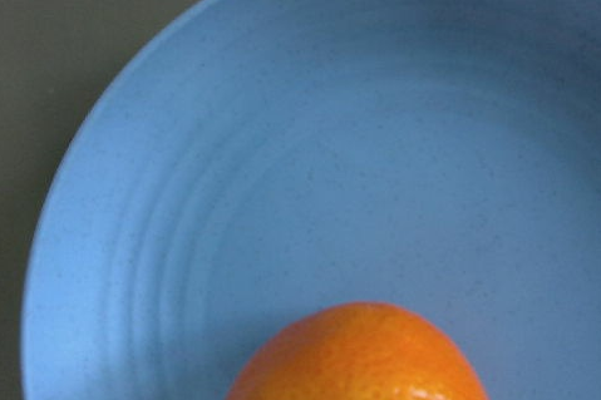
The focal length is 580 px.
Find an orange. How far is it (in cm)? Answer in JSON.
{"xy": [360, 365], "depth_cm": 13.0}
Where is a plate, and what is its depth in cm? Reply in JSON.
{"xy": [453, 124], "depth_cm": 17.7}
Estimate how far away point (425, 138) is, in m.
0.18
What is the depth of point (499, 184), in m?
0.17
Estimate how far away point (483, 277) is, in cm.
17.4
